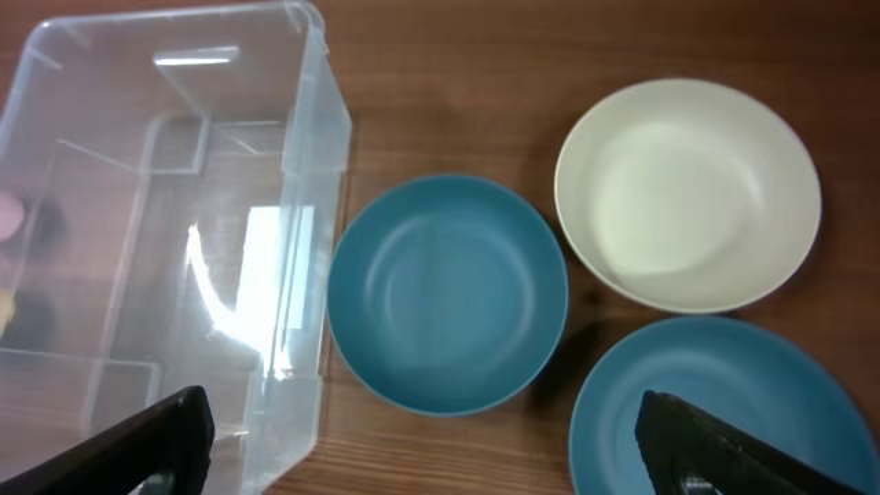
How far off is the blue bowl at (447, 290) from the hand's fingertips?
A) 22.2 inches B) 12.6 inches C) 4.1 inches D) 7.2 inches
B
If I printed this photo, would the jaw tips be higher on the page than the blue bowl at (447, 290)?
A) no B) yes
A
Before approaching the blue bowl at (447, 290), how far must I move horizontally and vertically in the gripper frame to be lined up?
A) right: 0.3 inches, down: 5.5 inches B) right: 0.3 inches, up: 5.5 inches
A
